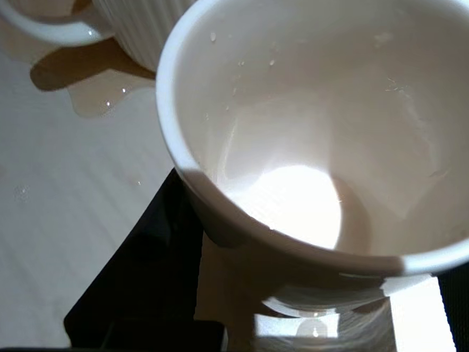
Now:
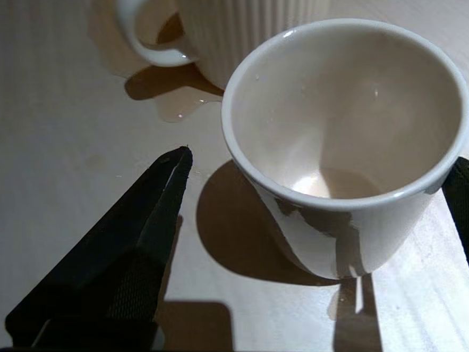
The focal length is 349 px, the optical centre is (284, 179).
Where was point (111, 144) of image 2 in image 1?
[13, 150]
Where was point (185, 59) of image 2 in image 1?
[96, 34]
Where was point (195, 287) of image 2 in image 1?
hidden
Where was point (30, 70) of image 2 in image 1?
out of view
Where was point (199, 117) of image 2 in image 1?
[126, 108]
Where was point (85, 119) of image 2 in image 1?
out of view
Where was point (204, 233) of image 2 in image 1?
hidden
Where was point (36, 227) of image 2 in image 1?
out of view
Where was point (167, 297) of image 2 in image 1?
hidden
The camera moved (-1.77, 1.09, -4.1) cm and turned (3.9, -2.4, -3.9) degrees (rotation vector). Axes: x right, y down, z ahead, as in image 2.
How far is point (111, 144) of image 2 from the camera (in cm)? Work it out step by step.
In image 1: (13, 150)
Lens distortion: small
Corrected for the turn = (13, 150) rotated by (-3.9, 2.4, 3.9) degrees = (39, 157)
Disparity in x = 39 - 111 = -72 px
Pixels from centre = 39 - 284 = -245 px
Depth = (focal length * move right - pixels from centre * move ahead) / disparity = (349 * (-1.77) - (-245) * (-4.1)) / (-72) = (-617.73 - 1004.5) / (-72) = -1622.23 / (-72) = 22.5 cm
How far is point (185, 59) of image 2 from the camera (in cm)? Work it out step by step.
In image 1: (96, 34)
Lens distortion: small
Corrected for the turn = (96, 34) rotated by (-3.9, 2.4, 3.9) degrees = (128, 52)
Disparity in x = 128 - 185 = -57 px
Pixels from centre = 128 - 284 = -156 px
Depth = (focal length * move right - pixels from centre * move ahead) / disparity = (349 * (-1.77) - (-156) * (-4.1)) / (-57) = (-617.73 - 639.6) / (-57) = -1257.33 / (-57) = 22.1 cm
